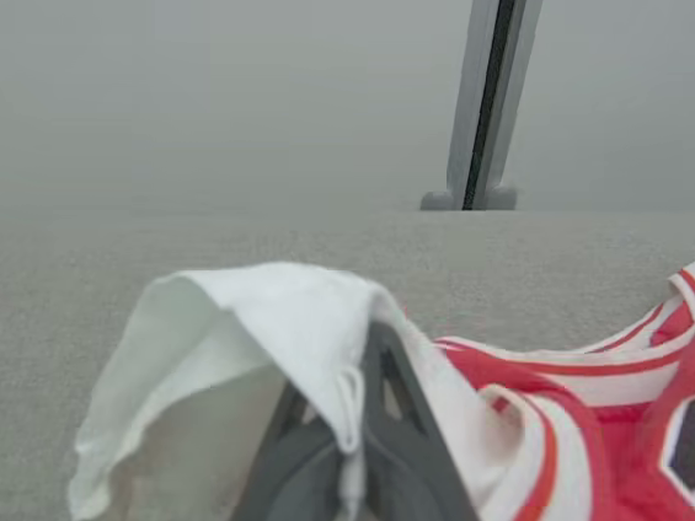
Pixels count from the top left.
point column 535, row 155 depth from viewpoint:
73.2 centimeters
point column 199, row 159 distance from lens:
66.4 centimeters
point column 393, row 247 depth estimate:
35.1 centimeters
point column 97, row 9 or point column 274, row 210 nearer camera:
point column 97, row 9
point column 60, row 64 distance to camera:
60.5 centimeters
depth to point column 295, row 60:
63.8 centimeters
direct distance point column 393, row 247–point column 535, row 155:
44.6 centimeters
